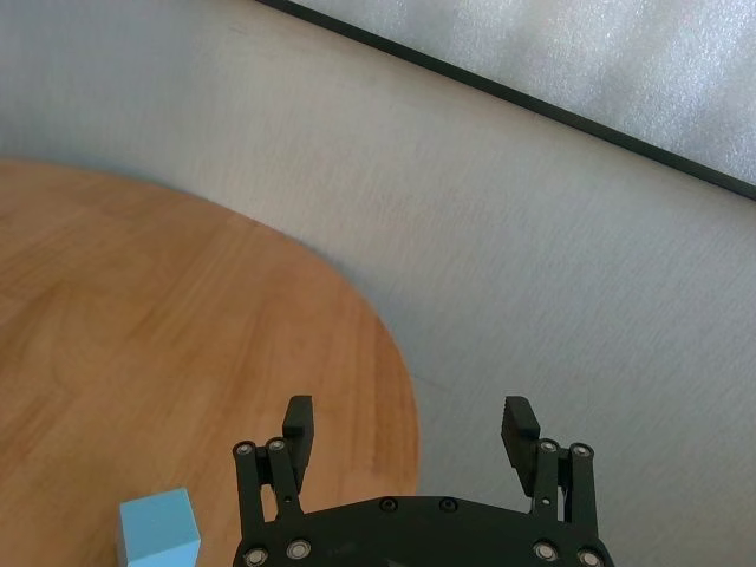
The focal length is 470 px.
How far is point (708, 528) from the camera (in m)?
0.611
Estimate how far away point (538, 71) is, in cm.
43.2
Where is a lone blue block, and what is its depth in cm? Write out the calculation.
Pixel: (157, 530)
Endpoints: (119, 527), (197, 527)
Apparent span = 197 − 119 = 78 px
Physical span ≈ 3.3 cm
Depth = focal length × physical span ÷ apparent span = 470 × 3.3 ÷ 78 = 19.9 cm
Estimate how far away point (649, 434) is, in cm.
57.5
